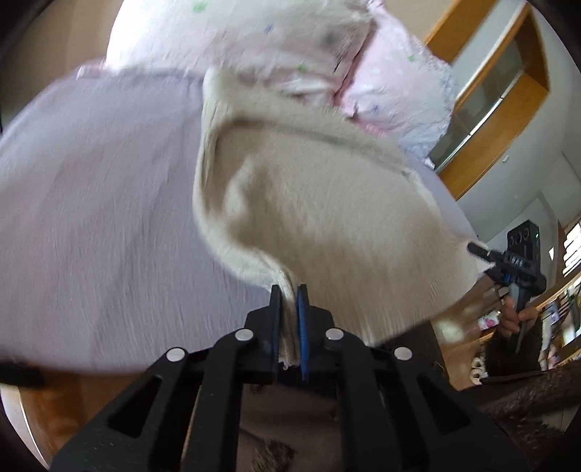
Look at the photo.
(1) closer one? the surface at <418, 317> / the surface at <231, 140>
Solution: the surface at <418, 317>
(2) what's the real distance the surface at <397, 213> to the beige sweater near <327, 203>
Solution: roughly 13.4 centimeters
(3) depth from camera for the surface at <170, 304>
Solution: roughly 11.3 centimeters
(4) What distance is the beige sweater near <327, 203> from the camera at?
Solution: roughly 22.6 centimeters
